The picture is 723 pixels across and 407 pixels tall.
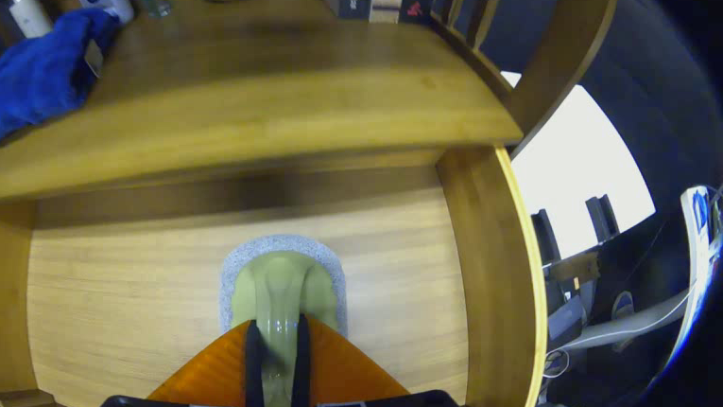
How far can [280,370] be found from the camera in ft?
0.388

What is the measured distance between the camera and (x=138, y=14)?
249 millimetres

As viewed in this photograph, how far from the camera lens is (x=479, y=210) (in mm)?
230

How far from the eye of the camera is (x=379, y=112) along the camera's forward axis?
194 mm

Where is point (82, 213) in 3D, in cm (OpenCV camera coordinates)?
(-28.5, 1.6, 21.8)

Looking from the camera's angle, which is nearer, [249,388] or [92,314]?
[249,388]

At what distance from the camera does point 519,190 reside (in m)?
0.186

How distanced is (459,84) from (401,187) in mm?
124

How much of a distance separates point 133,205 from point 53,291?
151 millimetres

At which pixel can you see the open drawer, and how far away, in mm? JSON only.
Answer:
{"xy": [194, 293], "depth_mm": 215}

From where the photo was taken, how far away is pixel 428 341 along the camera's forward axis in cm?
23.7

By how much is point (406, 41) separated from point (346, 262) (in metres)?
0.241

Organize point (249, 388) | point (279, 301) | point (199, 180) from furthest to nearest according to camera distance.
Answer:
point (199, 180) > point (279, 301) > point (249, 388)

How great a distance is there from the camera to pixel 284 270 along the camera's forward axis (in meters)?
0.147

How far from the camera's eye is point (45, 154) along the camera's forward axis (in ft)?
0.433

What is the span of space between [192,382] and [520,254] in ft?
0.631

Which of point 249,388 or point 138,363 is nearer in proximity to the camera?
point 249,388

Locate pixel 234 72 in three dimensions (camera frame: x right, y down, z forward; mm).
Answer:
(-90, -115, 196)
